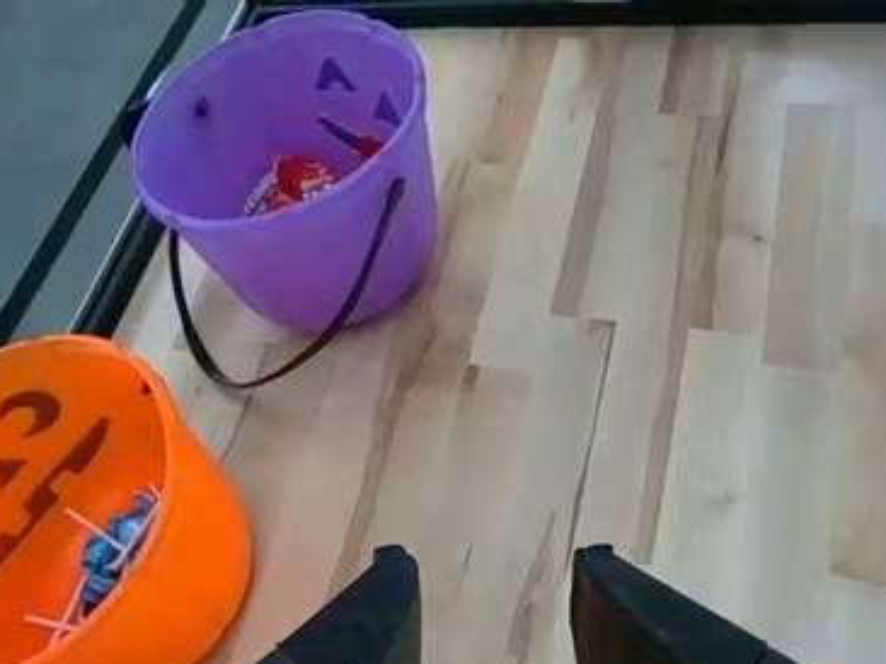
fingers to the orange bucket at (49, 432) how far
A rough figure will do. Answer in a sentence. The Euclidean distance from the gripper fingertips to the orange bucket is 42 cm.
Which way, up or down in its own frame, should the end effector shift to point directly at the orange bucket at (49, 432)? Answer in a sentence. In the gripper frame, pointing straight at the orange bucket at (49, 432) requires the gripper to move down.
